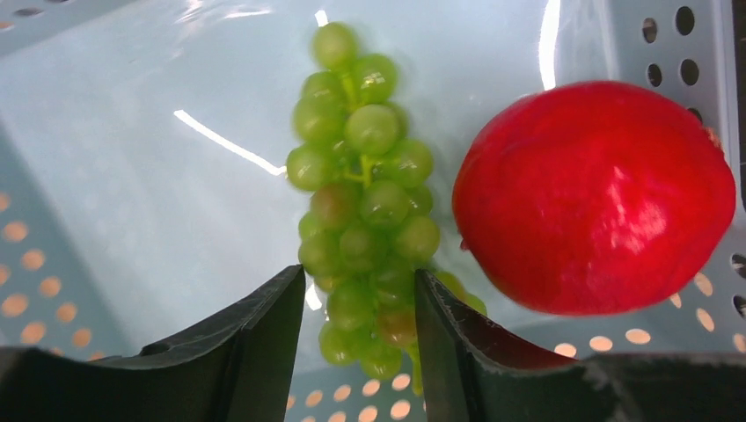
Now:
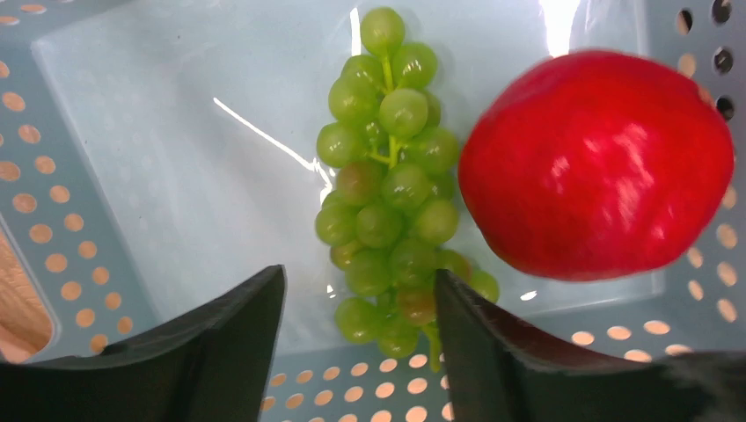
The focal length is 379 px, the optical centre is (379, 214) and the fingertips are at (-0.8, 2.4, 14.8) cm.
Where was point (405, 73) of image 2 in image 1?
[366, 86]
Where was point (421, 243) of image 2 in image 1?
[403, 261]
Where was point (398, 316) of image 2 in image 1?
[381, 337]
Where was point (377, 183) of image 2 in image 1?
[354, 204]
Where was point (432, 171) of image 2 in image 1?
[408, 185]
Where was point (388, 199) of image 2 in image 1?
[367, 219]
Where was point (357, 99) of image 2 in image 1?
[322, 119]
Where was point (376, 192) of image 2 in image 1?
[353, 213]
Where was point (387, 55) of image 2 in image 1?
[346, 71]
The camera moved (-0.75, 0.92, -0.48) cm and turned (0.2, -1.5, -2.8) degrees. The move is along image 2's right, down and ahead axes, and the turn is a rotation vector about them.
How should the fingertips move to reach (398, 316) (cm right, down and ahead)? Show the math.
In image 1: (381, 337)
Lens distortion: small
Without the rotation = (381, 337) rotated by (-0.2, 1.5, 2.8) degrees = (385, 339)
Disparity in y = 339 - 316 = 23 px
Pixels from centre = 339 - 214 = 125 px
Depth = (focal length * move down - pixels from centre * move ahead) / disparity = (379 * 0.92 - 125 * (-0.48)) / 23 = (348.68 - (-60)) / 23 = 408.68 / 23 = 17.8 cm
Right of the camera = (x - centre x) * depth / focal length = (398 - 379) * 17.8 / 379 = 0.9 cm
Down from the camera = (y - centre y) * depth / focal length = (316 - 214) * 17.8 / 379 = 4.8 cm
Offset = (right, down, depth) - fingertips = (0.9, 4.8, 17.8) - (-0.8, 2.4, 14.8) = (1.7, 2.4, 3.0) cm
Would the fingertips close on that exact spot? no
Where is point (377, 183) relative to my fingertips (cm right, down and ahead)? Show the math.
In image 1: (354, 204)
Lens distortion: small
Without the rotation = (354, 204) rotated by (-0.2, 1.5, 2.8) degrees = (364, 204)
Disparity in y = 204 - 183 = 21 px
Pixels from centre = 204 - 214 = -10 px
Depth = (focal length * move down - pixels from centre * move ahead) / disparity = (379 * 0.92 - (-10) * (-0.48)) / 21 = (348.68 - 4.8) / 21 = 343.88 / 21 = 16.4 cm
Right of the camera = (x - centre x) * depth / focal length = (377 - 379) * 16.4 / 379 = -0.1 cm
Down from the camera = (y - centre y) * depth / focal length = (183 - 214) * 16.4 / 379 = -1.3 cm
Offset = (right, down, depth) - fingertips = (-0.1, -1.3, 16.4) - (-0.8, 2.4, 14.8) = (0.7, -3.7, 1.6) cm
Would the fingertips close on that exact spot? no
